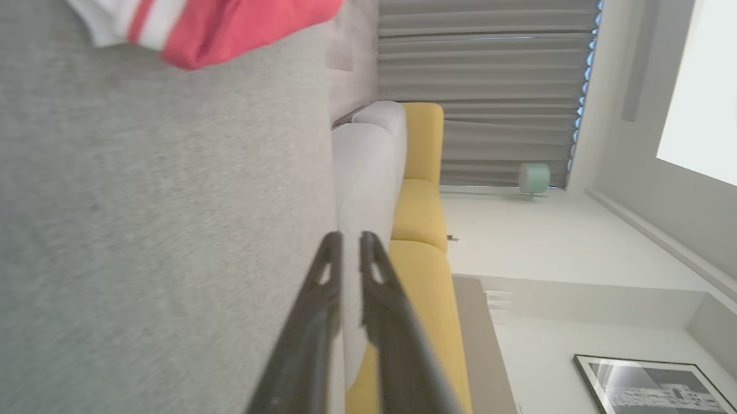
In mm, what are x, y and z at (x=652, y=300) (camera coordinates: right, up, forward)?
(1674, -551, 1968)

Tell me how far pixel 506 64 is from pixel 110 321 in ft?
12.768

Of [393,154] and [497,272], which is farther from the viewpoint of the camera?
[497,272]

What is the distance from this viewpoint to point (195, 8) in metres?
0.104

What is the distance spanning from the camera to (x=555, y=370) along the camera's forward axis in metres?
1.716

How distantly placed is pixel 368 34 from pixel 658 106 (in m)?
2.463

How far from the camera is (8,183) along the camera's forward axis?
0.262 feet

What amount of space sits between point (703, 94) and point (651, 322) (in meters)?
1.770

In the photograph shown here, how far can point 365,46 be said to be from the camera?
2.713m

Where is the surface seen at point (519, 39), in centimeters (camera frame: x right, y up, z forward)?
(146.6, 163.5, 330.9)

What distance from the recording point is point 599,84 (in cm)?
329.3

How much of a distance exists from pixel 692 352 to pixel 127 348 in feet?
8.701

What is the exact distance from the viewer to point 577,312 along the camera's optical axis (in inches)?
81.07

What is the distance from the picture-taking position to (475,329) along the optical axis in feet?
5.287

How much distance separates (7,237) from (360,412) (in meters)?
0.931

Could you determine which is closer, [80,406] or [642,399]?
[80,406]

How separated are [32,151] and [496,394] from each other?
1.491 meters

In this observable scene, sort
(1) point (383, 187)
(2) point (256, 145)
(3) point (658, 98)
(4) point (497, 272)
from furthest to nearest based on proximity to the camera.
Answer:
1. (3) point (658, 98)
2. (4) point (497, 272)
3. (1) point (383, 187)
4. (2) point (256, 145)

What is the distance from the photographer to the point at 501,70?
134.97 inches

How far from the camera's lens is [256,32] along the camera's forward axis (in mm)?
123

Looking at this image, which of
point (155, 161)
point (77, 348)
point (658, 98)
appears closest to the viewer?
point (77, 348)

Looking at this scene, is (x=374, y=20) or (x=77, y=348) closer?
(x=77, y=348)

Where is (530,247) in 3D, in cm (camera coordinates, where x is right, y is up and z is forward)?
(116.1, -29.1, 243.7)
